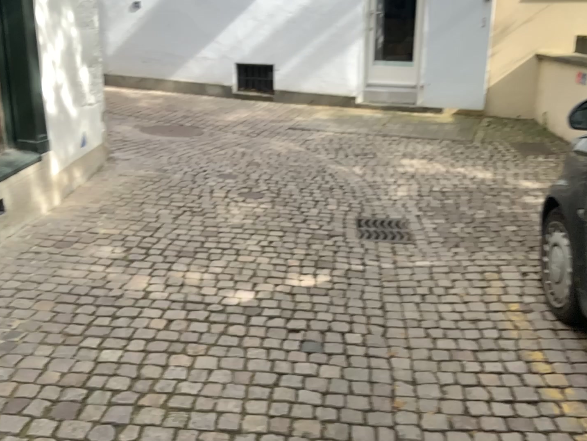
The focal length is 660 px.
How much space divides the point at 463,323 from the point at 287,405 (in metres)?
1.09

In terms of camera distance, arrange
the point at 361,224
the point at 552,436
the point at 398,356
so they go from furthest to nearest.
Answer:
the point at 361,224 > the point at 398,356 > the point at 552,436

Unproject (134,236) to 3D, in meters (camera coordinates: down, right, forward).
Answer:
(0.10, -0.99, 4.11)

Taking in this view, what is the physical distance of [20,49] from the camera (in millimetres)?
4370

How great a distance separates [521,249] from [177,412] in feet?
8.56

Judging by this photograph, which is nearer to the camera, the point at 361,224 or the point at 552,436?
the point at 552,436

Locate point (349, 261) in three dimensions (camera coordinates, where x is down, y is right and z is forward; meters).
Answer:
(0.24, 0.33, 3.89)

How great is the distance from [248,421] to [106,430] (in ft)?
1.59

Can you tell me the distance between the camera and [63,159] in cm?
489

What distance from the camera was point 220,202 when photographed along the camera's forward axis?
16.0ft

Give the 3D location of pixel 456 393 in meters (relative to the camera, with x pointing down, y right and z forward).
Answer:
(0.68, 0.64, 2.55)

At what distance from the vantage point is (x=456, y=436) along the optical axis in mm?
2298

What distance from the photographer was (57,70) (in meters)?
4.68

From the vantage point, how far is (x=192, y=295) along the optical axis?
3.34m

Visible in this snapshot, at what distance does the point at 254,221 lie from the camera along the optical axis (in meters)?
4.51

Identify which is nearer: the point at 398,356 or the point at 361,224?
the point at 398,356

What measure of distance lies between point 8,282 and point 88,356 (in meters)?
0.91

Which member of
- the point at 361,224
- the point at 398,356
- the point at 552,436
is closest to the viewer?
the point at 552,436

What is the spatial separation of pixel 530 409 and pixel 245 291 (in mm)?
1529

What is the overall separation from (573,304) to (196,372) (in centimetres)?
181

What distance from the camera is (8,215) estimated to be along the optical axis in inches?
157

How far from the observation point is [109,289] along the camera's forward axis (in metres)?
3.36
